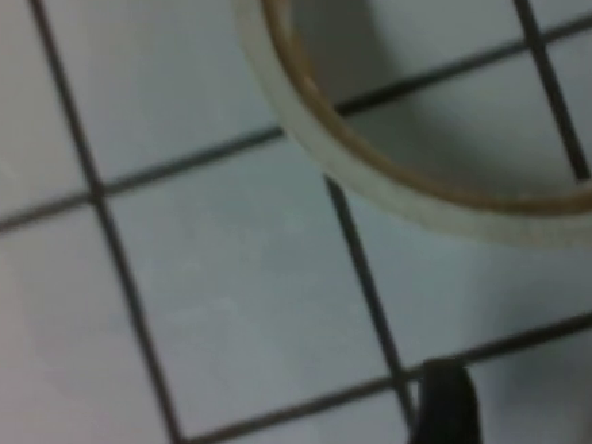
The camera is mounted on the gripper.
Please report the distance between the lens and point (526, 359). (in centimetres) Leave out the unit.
17.0
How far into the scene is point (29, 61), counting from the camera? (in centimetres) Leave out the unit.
18.3
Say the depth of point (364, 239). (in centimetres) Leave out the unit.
17.3
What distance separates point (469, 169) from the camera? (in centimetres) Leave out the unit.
17.3
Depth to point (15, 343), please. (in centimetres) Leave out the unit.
18.0
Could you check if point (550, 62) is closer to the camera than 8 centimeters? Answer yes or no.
no
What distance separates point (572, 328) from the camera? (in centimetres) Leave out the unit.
16.7
